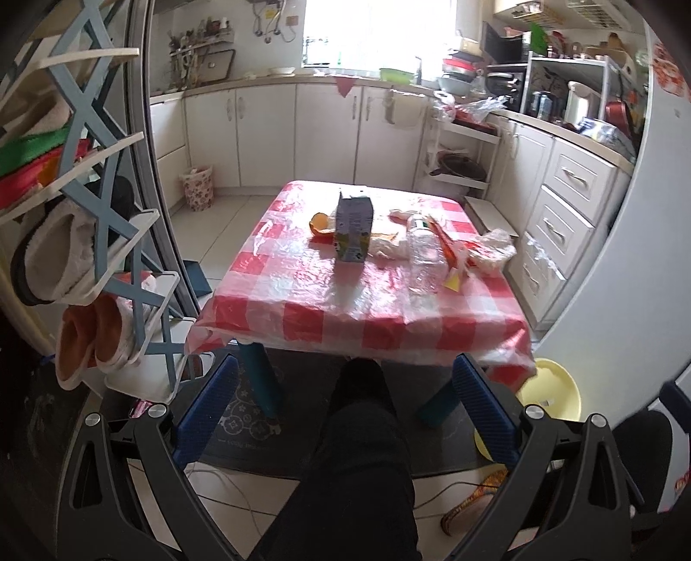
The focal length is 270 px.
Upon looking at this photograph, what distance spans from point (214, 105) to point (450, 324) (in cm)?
170.9

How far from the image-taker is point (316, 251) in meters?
0.47

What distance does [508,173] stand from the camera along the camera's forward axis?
1.06 metres

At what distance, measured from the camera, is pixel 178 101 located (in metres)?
1.12

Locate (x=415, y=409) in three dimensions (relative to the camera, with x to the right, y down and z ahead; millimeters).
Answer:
(199, 362, 665)

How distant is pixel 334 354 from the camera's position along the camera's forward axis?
37.1cm

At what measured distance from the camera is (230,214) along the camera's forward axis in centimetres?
145.9

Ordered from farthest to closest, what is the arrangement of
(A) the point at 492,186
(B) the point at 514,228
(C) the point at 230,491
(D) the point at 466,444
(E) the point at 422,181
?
(E) the point at 422,181 > (A) the point at 492,186 > (B) the point at 514,228 > (D) the point at 466,444 > (C) the point at 230,491

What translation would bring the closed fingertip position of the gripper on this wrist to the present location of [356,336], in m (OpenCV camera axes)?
(0.017, 0.042, 0.226)

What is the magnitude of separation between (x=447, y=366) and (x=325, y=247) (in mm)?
292

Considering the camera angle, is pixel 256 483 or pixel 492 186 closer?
pixel 256 483

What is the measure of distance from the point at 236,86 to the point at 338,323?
5.148ft

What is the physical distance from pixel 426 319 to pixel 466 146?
1.43m

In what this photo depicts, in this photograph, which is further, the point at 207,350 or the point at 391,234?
the point at 391,234

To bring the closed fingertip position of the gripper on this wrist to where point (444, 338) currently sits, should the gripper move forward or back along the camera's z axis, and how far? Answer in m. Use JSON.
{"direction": "forward", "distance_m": 0.223}

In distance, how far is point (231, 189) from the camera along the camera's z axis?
5.240ft

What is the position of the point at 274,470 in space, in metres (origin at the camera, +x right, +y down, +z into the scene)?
(-0.171, 0.464, 0.511)

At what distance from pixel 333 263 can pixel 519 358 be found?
0.34 m

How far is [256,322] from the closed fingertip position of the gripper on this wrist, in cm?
25.8

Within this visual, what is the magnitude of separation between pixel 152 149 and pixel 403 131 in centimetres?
129.9

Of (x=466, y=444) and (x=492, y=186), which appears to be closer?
(x=466, y=444)

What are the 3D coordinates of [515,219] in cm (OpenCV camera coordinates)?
(79.7, -28.8, 102.8)

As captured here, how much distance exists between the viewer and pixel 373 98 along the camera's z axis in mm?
1210

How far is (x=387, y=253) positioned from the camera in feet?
1.54

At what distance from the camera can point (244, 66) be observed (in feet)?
4.67

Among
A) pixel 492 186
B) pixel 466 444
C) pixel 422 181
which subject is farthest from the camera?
pixel 422 181

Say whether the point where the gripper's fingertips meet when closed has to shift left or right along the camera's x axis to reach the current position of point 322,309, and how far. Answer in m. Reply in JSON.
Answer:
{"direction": "left", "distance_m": 0.030}
